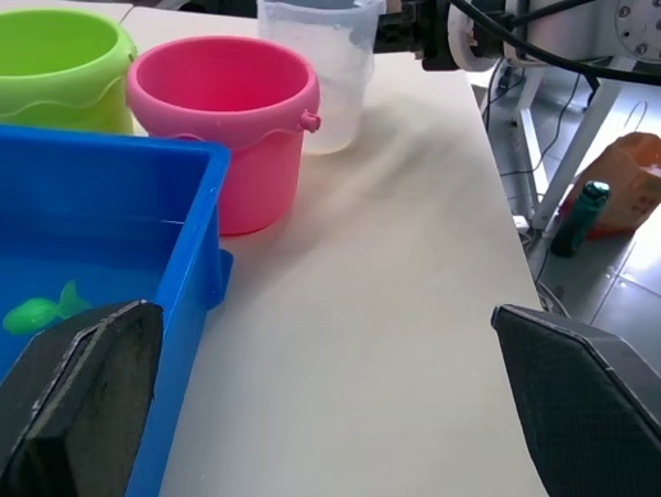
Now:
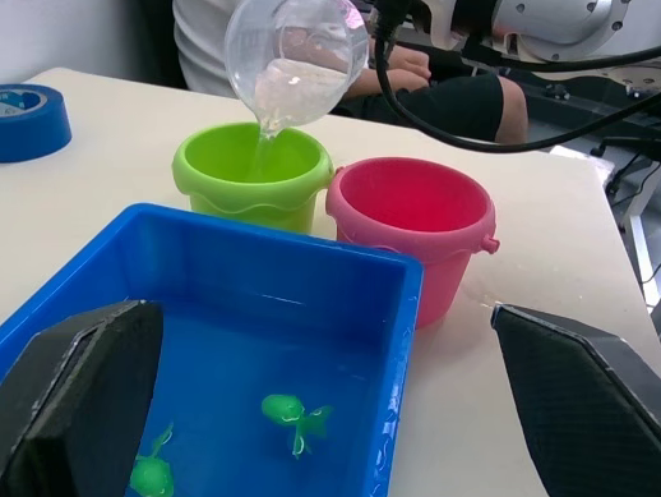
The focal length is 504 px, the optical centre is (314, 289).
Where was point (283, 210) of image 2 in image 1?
[72, 107]
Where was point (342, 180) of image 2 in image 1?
[139, 66]
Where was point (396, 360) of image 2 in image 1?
[181, 258]
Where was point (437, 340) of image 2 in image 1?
[279, 239]
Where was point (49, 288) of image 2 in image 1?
out of view
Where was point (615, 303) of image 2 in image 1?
[470, 181]
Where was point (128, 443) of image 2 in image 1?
on the gripper
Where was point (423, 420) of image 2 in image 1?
[257, 325]
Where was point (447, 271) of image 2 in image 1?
[267, 158]
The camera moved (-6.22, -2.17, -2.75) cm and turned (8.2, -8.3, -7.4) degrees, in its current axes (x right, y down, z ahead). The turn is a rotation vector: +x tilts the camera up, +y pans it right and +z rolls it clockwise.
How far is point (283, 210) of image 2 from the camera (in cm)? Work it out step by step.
Match in image 1: (72, 107)
Lens distortion: small
Corrected for the turn = (72, 107) rotated by (-8.2, 8.3, 7.4) degrees = (183, 170)
Disparity in x = 183 - 283 = -100 px
Pixels from centre = 183 - 314 = -131 px
Depth = (focal length * move right - pixels from centre * move ahead) / disparity = (504 * (-6.22) - (-131) * (-2.75)) / (-100) = (-3134.88 - 360.25) / (-100) = -3495.13 / (-100) = 35.0 cm
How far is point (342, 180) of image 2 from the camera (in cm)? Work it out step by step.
Match in image 1: (139, 66)
Lens distortion: small
Corrected for the turn = (139, 66) rotated by (-8.2, 8.3, 7.4) degrees = (247, 139)
Disparity in x = 247 - 342 = -95 px
Pixels from centre = 247 - 314 = -67 px
Depth = (focal length * move right - pixels from centre * move ahead) / disparity = (504 * (-6.22) - (-67) * (-2.75)) / (-95) = (-3134.88 - 184.25) / (-95) = -3319.13 / (-95) = 34.9 cm
